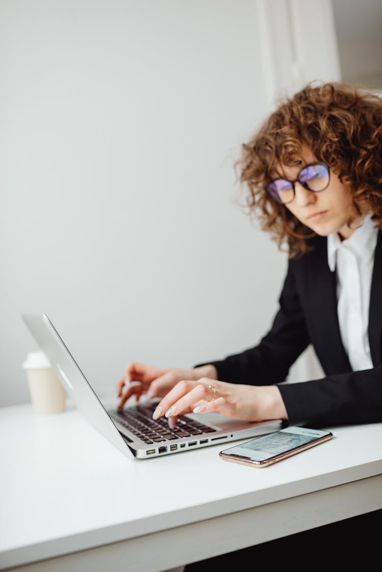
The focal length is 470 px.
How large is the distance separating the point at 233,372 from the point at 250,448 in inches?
23.2

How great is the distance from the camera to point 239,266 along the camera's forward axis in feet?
5.86

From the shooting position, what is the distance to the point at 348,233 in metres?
1.29

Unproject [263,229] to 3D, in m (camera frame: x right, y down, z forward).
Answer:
(0.23, -0.18, 1.50)

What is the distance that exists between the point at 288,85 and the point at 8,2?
1048 millimetres

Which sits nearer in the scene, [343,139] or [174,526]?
[174,526]

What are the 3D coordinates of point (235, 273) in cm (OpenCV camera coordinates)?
(17, -5, 177)

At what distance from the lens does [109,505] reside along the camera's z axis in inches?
22.5

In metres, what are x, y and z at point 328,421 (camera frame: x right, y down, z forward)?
(0.24, 0.24, 0.83)

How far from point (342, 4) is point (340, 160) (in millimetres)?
1226

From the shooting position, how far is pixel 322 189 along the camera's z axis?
3.79 ft

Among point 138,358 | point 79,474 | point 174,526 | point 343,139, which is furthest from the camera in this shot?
point 138,358

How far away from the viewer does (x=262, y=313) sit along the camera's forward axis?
182 centimetres

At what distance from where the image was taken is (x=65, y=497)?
0.62m

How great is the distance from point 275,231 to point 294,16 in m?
1.06

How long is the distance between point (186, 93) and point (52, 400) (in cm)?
116

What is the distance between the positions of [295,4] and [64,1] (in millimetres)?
959

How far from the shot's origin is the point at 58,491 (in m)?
0.65

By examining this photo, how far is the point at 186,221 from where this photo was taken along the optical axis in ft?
5.55

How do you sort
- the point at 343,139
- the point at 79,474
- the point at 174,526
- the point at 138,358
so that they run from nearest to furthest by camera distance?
the point at 174,526, the point at 79,474, the point at 343,139, the point at 138,358

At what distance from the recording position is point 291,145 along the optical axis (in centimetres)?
116

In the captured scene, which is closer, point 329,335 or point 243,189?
point 329,335

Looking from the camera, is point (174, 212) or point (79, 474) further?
point (174, 212)
